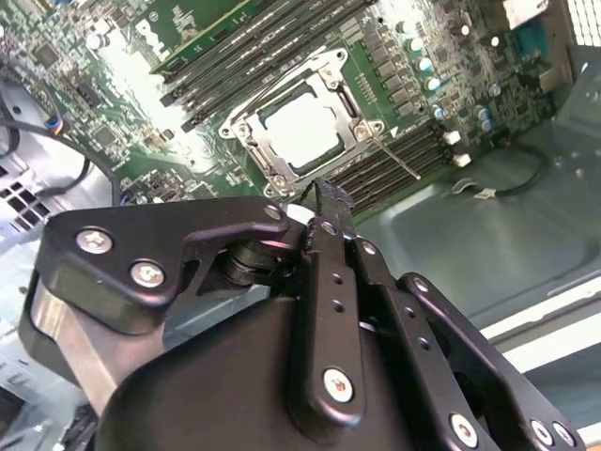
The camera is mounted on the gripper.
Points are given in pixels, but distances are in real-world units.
Straight-line distance, the spot at pixel x=468, y=125 to the spot at pixel x=532, y=171: 6 cm.
A string stretched from the spot at pixel x=346, y=300 to the spot at pixel x=98, y=31 would measure 24 cm.
The distance between the lens and the spot at pixel x=434, y=61 is 25 cm.
